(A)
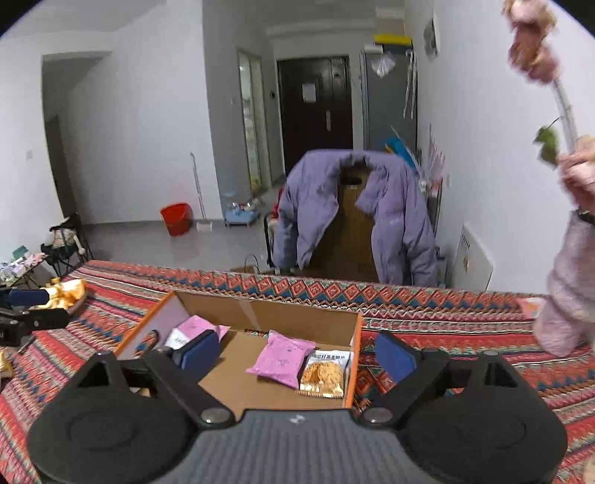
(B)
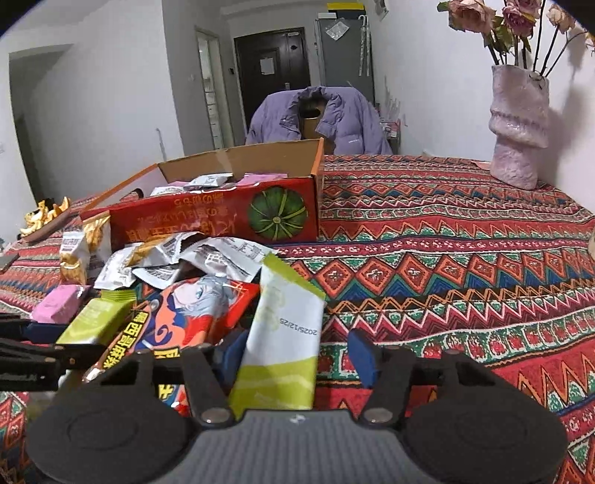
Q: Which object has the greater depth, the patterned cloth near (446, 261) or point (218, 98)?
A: point (218, 98)
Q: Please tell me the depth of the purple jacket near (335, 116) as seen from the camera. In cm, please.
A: 102.1
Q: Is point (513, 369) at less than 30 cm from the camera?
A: Yes.
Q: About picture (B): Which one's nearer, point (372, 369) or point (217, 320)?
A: point (372, 369)
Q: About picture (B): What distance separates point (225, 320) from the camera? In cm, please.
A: 17.9
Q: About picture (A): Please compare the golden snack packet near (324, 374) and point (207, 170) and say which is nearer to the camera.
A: golden snack packet near (324, 374)
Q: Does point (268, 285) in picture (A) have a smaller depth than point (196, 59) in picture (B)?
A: Yes.
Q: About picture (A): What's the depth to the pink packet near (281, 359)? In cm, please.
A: 37.8
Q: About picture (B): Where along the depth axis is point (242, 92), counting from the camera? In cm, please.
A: 396.9
